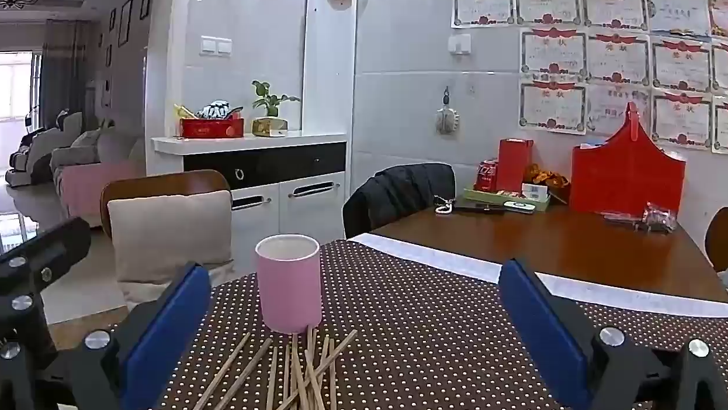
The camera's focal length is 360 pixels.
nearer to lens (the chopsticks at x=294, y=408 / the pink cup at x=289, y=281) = chopsticks
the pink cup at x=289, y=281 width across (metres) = 0.077
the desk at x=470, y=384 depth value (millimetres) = 315
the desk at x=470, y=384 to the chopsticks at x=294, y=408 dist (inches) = 7.2
